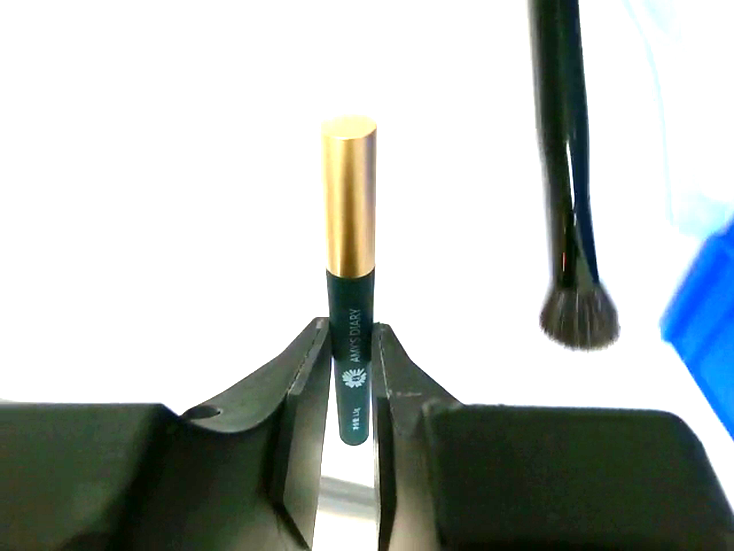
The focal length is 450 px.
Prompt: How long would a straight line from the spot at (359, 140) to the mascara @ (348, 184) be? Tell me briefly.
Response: 0.011m

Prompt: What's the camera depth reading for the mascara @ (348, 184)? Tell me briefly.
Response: It's about 0.105m away.

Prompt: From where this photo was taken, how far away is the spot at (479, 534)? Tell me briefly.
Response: Depth: 0.028m.

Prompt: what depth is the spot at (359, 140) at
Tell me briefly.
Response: That's 0.098m.

